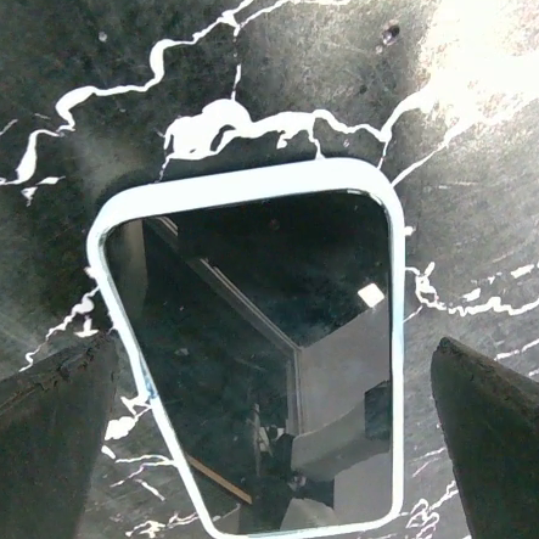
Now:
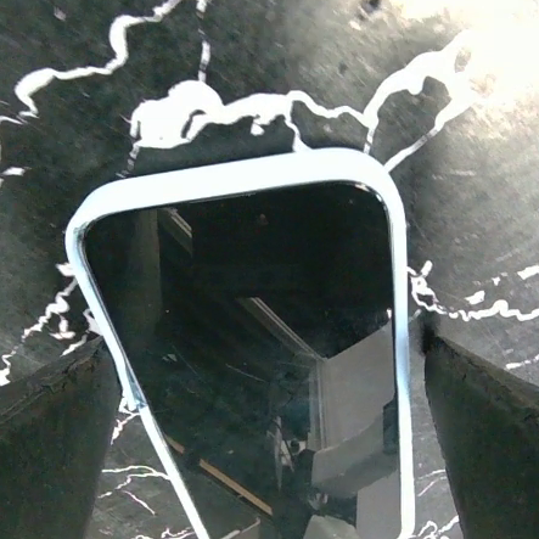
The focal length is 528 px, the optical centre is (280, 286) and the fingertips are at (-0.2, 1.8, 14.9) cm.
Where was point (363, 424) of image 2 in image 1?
[344, 410]
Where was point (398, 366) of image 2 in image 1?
[394, 358]
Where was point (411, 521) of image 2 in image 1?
[400, 499]
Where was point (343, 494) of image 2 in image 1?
[321, 477]
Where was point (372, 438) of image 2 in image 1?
[354, 423]
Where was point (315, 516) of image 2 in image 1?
[295, 499]
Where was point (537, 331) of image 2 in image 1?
[525, 324]
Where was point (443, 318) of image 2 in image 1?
[443, 313]
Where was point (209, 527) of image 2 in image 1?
[210, 511]
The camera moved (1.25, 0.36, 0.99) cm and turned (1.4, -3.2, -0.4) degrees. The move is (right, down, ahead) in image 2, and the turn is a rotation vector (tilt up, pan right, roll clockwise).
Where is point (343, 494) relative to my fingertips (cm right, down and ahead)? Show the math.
Same point in image 1: (321, 477)
Lens distortion: small
Without the rotation = (321, 477) rotated by (-1.4, 3.2, 0.4) degrees = (350, 493)
Parallax in x = 350 - 343 = 7 px, too small to triangulate
Depth ~ 17.7 cm
Right of the camera = (x - centre x) * depth / focal length = (343 - 280) * 17.7 / 528 = 2.1 cm
Down from the camera = (y - centre y) * depth / focal length = (494 - 286) * 17.7 / 528 = 7.0 cm
From the fingertips = (right, down, depth) - fingertips = (2.1, 7.0, 17.7) - (-0.2, 1.8, 14.9) = (2.3, 5.2, 2.8) cm
Between the fingers? no
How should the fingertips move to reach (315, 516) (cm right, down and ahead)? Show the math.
Same point in image 1: (295, 499)
Lens distortion: small
Without the rotation = (295, 499) rotated by (-1.4, 3.2, 0.4) degrees = (323, 515)
Parallax in x = 323 - 315 = 8 px, too small to triangulate
Depth ~ 18.4 cm
Right of the camera = (x - centre x) * depth / focal length = (315 - 280) * 18.4 / 528 = 1.2 cm
Down from the camera = (y - centre y) * depth / focal length = (516 - 286) * 18.4 / 528 = 8.0 cm
From the fingertips = (right, down, depth) - fingertips = (1.2, 8.0, 18.4) - (-0.2, 1.8, 14.9) = (1.4, 6.2, 3.5) cm
Between the fingers? no
